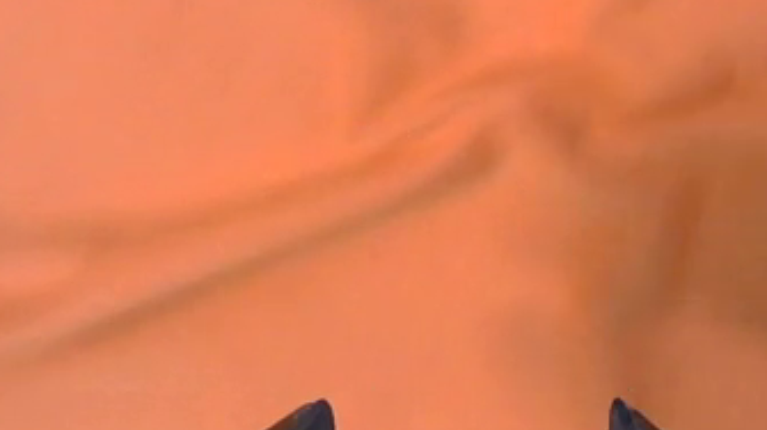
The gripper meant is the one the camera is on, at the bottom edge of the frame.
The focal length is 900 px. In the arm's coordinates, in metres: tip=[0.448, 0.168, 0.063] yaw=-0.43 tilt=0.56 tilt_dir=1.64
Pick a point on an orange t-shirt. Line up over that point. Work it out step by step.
Orange t-shirt: at (321, 67)
Going straight down, the gripper lands at: (536, 326)
Offset right in the picture ≈ -0.044 m
Offset up in the picture ≈ 0.051 m
Picture right, in the arm's axes = (cos(yaw), sin(yaw)) = (cos(-0.43), sin(-0.43)) = (0.909, -0.417)
Picture up, in the arm's axes = (-sin(yaw), cos(yaw)) = (0.417, 0.909)
Move = offset right × picture right + offset up × picture up = -0.044 × (0.909, -0.417) + 0.051 × (0.417, 0.909) = (-0.019, 0.065) m
Goal = tip + move = (0.448, 0.168) + (-0.019, 0.065) = (0.429, 0.233) m
Length of the move = √((-0.019)² + 0.065²) = 0.068 m
Already lined up (within 0.02 m)? 0.068 ≥ 0.02, so no
